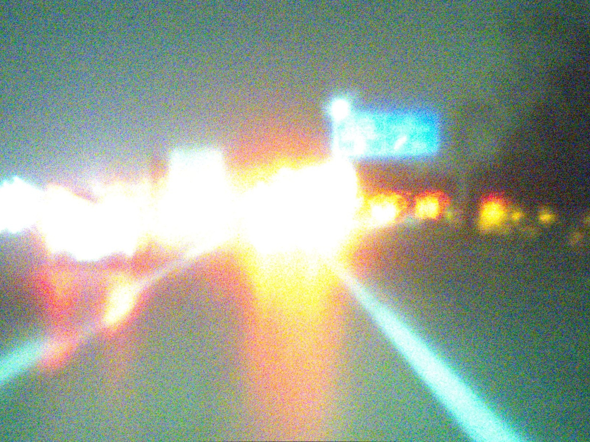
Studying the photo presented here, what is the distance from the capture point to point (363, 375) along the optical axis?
1113cm

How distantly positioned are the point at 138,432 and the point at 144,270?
18.7 meters

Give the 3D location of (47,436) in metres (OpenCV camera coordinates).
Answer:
(-1.58, 1.37, 8.05)

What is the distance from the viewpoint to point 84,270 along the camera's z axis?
26.8 metres

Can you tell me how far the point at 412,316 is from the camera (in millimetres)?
16148

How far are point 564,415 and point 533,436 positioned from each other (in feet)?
3.22

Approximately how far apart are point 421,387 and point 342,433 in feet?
7.14

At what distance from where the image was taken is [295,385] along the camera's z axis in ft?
33.8

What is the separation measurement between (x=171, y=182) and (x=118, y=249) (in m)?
31.6

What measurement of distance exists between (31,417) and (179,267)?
1940cm

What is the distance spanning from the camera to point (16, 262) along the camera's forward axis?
26.5m

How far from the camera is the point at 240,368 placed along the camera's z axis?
456 inches

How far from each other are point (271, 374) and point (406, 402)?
194 centimetres

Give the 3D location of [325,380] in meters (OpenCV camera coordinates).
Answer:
(0.27, 1.36, 10.88)

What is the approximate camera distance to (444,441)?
26.6ft

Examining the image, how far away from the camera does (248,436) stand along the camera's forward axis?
26.8 ft

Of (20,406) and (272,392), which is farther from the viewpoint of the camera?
(272,392)

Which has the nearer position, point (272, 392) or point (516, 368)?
point (272, 392)

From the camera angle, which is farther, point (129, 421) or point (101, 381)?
point (101, 381)

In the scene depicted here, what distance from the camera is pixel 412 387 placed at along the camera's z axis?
10.3 m

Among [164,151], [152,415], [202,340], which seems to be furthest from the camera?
[164,151]

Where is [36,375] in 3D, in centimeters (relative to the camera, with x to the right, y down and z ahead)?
(-224, 133, 1094)

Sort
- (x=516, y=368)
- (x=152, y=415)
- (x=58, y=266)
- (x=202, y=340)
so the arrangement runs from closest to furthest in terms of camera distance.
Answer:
(x=152, y=415) → (x=516, y=368) → (x=202, y=340) → (x=58, y=266)
